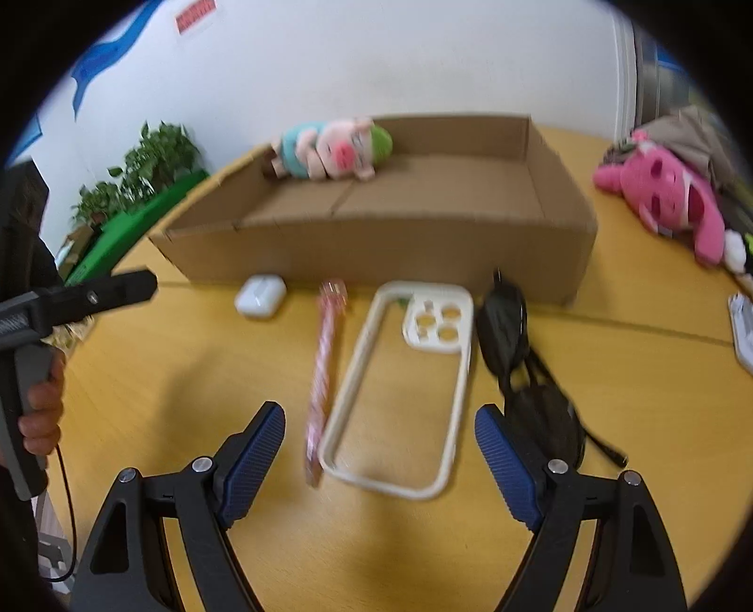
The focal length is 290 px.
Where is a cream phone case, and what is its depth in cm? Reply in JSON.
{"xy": [410, 381], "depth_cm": 18.7}
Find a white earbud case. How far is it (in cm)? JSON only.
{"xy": [260, 295], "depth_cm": 24.4}
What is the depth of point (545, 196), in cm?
26.4
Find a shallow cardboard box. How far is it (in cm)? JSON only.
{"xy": [377, 250], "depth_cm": 20.1}
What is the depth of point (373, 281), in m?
0.235
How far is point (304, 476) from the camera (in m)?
0.156
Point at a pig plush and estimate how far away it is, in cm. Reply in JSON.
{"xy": [330, 150], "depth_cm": 36.8}
